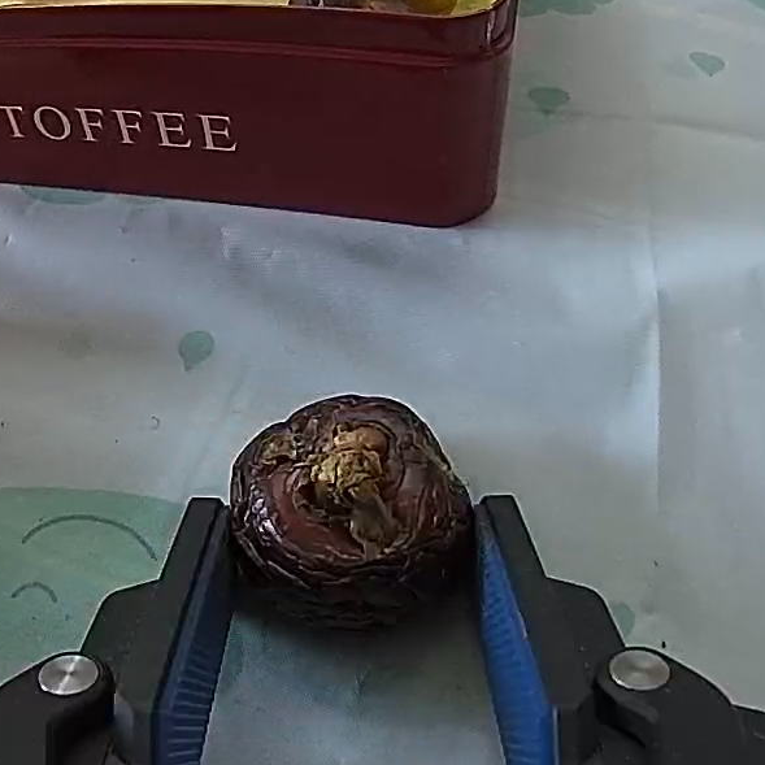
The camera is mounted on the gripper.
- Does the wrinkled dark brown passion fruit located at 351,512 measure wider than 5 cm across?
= Nope.
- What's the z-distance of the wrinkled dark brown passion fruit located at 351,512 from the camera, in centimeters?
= 10.8
